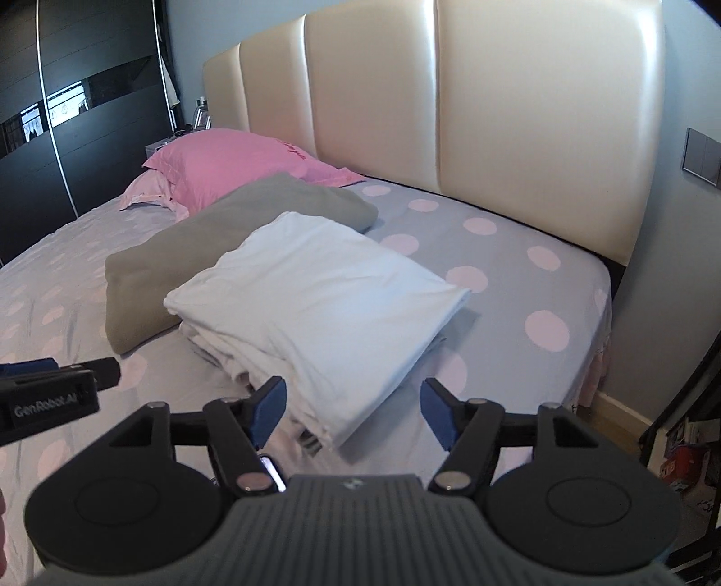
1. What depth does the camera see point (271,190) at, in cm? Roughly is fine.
Estimated at 69 centimetres.
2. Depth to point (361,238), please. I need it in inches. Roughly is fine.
Roughly 18 inches.
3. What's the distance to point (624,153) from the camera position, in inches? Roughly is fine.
It's roughly 16 inches from the lens.
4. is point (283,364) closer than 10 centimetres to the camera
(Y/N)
N
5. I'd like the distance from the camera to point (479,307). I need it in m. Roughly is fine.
About 0.46 metres.
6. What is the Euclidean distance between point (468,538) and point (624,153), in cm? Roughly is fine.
My estimate is 66 centimetres.
